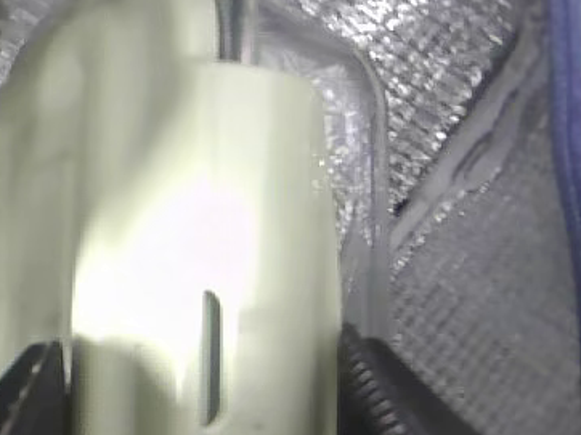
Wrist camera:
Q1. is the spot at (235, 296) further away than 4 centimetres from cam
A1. Yes.

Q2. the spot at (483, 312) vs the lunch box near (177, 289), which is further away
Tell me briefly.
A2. That's the spot at (483, 312).

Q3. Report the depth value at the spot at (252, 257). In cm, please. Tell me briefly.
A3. It's 10.1 centimetres away.

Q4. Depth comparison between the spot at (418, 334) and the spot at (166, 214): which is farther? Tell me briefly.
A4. the spot at (418, 334)

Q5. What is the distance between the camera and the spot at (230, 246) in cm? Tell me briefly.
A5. 10.0 centimetres.

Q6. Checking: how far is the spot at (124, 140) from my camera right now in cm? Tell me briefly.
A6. Roughly 10.7 centimetres.

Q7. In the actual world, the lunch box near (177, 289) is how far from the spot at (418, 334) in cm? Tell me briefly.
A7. 16.9 centimetres or so.

